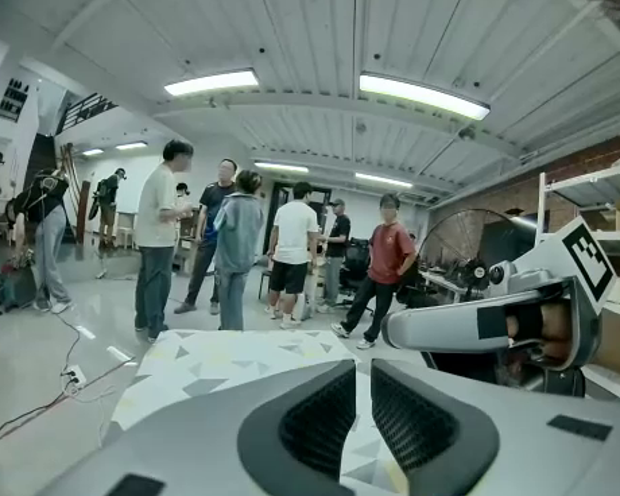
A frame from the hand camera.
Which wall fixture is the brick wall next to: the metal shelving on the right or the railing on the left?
The brick wall is next to the metal shelving on the right.

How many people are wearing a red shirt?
One person is wearing a red shirt.

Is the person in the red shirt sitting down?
No, the person in the red shirt is standing.

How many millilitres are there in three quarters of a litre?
There are 750 millilitres in three quarters of a litre.

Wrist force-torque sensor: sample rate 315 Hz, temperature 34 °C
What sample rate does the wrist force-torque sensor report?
The wrist force-torque sensor reports a sample rate of 315 Hz.

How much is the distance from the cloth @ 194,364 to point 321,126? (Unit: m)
Around 3.45 m.

